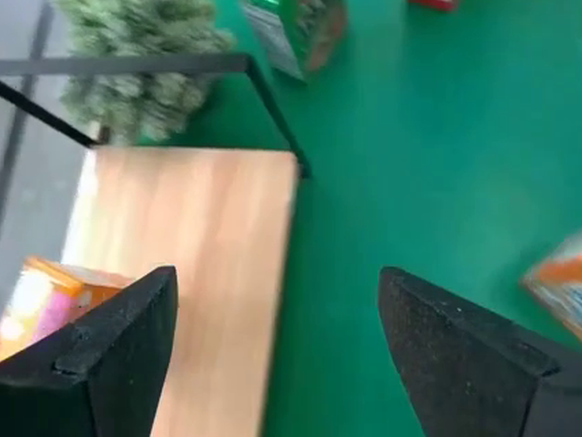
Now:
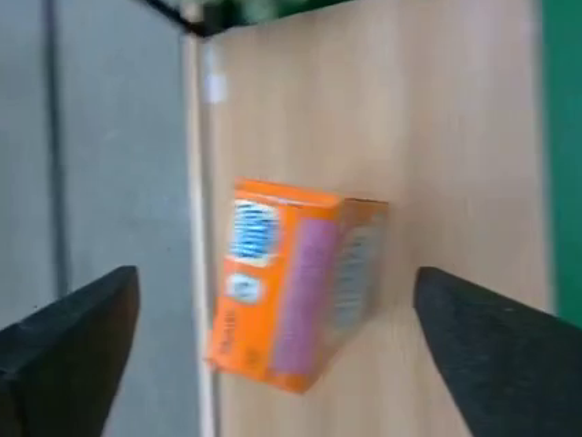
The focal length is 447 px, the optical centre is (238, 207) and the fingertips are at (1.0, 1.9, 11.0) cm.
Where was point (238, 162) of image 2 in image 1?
[91, 243]
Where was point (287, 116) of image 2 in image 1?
[129, 217]
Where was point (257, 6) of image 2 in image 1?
[122, 137]
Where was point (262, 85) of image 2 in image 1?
[118, 191]
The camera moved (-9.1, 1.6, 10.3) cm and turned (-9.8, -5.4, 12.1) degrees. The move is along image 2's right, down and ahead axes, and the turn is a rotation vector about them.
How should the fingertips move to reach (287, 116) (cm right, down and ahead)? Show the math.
In image 1: (129, 217)
Lens distortion: small
Corrected for the turn = (129, 217) rotated by (9.8, 5.4, -12.1) degrees = (168, 159)
Disparity in x = 168 - 287 = -119 px
Pixels from centre = 168 - 238 = -70 px
Depth = (focal length × move right - pixels from centre × move ahead) / disparity = (447 × (-9.1) - (-70) × 10.3) / (-119) = (-4067.7 - (-721)) / (-119) = -3346.7 / (-119) = 28.1 cm
Right of the camera = (x - centre x) × depth / focal length = (287 - 238) × 28.1 / 447 = 3.1 cm
Down from the camera = (y - centre y) × depth / focal length = (116 - 207) × 28.1 / 447 = -5.7 cm
From the fingertips = (right, down, depth) - fingertips = (3.1, -5.7, 28.1) - (1.0, 1.9, 11.0) = (2.1, -7.6, 17.1) cm
Between the fingers? no
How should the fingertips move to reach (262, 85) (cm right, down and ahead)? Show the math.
In image 1: (118, 191)
Lens distortion: small
Corrected for the turn = (118, 191) rotated by (9.8, 5.4, -12.1) degrees = (152, 136)
Disparity in x = 152 - 262 = -110 px
Pixels from centre = 152 - 238 = -86 px
Depth = (focal length × move right - pixels from centre × move ahead) / disparity = (447 × (-9.1) - (-86) × 10.3) / (-110) = (-4067.7 - (-885.8)) / (-110) = -3181.9 / (-110) = 28.9 cm
Right of the camera = (x - centre x) × depth / focal length = (262 - 238) × 28.9 / 447 = 1.6 cm
Down from the camera = (y - centre y) × depth / focal length = (85 - 207) × 28.9 / 447 = -7.9 cm
From the fingertips = (right, down, depth) - fingertips = (1.6, -7.9, 28.9) - (1.0, 1.9, 11.0) = (0.6, -9.8, 17.9) cm
Between the fingers? no
